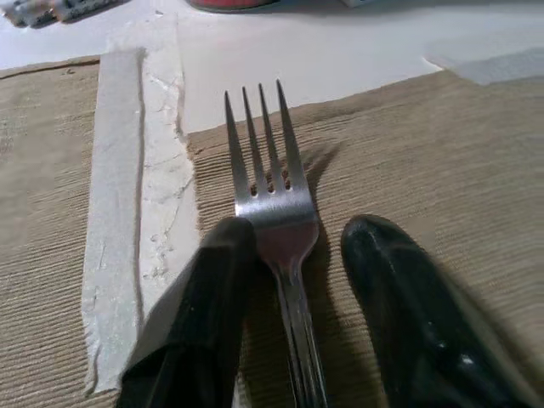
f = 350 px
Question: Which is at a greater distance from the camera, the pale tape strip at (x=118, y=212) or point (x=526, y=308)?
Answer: the pale tape strip at (x=118, y=212)

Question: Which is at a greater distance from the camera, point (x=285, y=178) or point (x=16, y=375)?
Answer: point (x=285, y=178)

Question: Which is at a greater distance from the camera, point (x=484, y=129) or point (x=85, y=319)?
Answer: point (x=484, y=129)

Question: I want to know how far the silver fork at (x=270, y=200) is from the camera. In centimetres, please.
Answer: 11.0 cm

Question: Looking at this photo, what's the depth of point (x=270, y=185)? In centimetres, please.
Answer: 11.5 cm

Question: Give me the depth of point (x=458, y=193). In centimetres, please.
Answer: 10.3 cm

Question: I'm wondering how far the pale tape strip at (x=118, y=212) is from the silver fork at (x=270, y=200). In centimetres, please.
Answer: 5.0 cm

